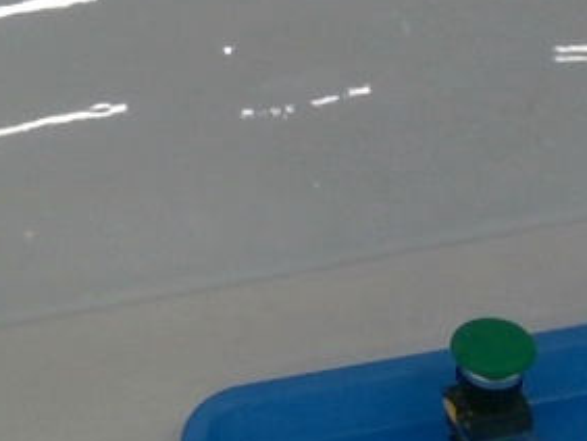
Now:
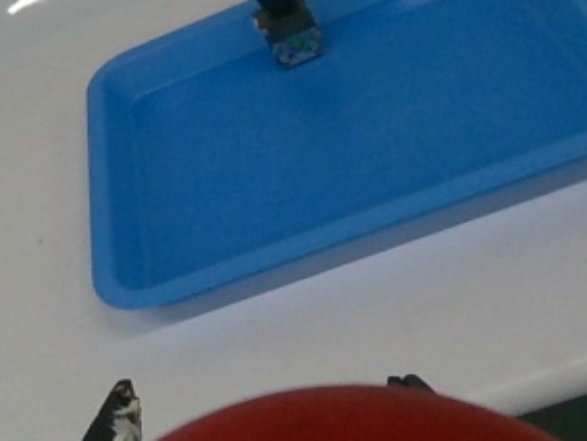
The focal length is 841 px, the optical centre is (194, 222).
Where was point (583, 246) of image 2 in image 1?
out of view
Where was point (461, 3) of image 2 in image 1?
out of view
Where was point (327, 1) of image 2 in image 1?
[526, 380]
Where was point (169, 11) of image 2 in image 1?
[270, 313]
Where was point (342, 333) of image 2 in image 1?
out of view
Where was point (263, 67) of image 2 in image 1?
out of view
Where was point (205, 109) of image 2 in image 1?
out of view
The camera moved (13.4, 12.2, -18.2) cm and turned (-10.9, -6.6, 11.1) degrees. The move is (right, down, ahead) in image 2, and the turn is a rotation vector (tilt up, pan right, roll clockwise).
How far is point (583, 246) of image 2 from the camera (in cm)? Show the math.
In image 1: out of view, so can't triangulate
Depth by eye ≈ 40.8 cm
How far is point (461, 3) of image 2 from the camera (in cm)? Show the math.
In image 1: out of view, so can't triangulate
Depth by eye ≈ 57.2 cm
